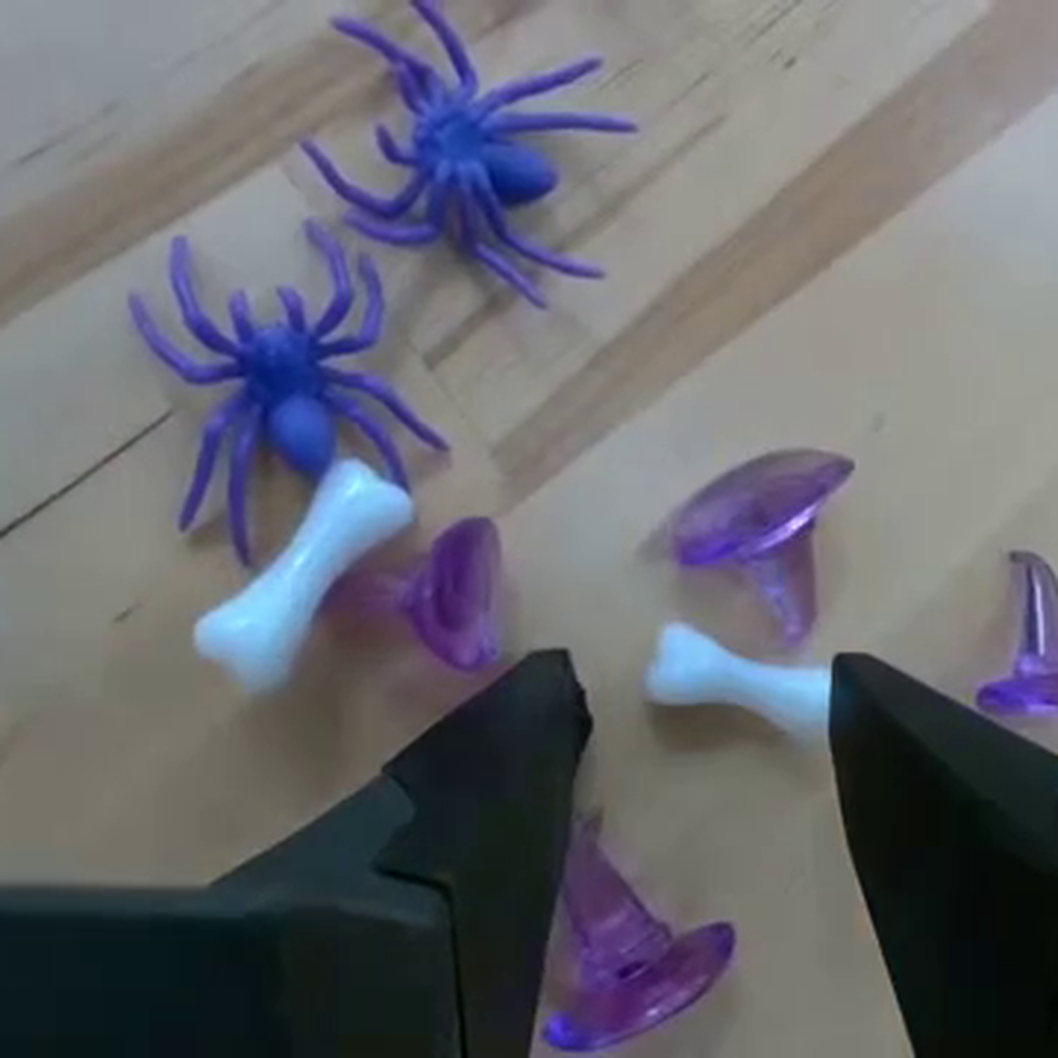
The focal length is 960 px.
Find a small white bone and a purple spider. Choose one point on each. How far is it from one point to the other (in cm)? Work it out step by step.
Small white bone: pixel (251, 633), depth ≈ 9.4 cm
Purple spider: pixel (277, 354), depth ≈ 9.4 cm
Offset across the image ≈ 2.8 cm
Depth offset = 9.4 − 9.4 = 0.0 cm
Straight-line distance = √(offset across the image² + depth offset²) = √(2.8² + 0.0²) = 2.8 cm
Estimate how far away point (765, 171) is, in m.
0.115
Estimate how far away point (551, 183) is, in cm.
10.3
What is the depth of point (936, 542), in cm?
12.7
